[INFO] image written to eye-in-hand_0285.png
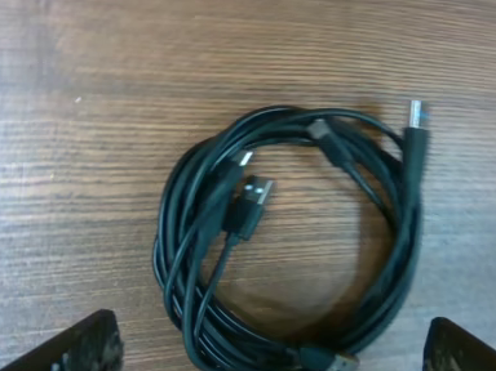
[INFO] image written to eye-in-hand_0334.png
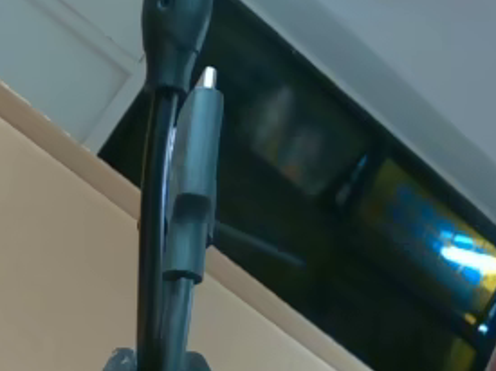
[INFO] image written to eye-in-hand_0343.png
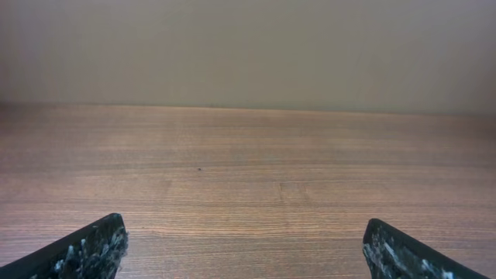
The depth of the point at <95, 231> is 0.078 m.
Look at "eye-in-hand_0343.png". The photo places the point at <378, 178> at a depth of 0.407 m.
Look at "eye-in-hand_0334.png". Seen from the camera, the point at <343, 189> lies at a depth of 3.092 m.
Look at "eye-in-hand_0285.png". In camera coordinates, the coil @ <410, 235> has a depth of 0.201 m.
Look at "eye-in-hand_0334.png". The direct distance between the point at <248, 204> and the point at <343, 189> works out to 0.546 m.
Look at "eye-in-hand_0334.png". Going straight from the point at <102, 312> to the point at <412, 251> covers 2.794 m.
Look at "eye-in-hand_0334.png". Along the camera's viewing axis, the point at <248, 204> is 2.849 m out.
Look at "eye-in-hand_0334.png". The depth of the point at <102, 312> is 0.687 m.
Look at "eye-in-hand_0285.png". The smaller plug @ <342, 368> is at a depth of 0.184 m.
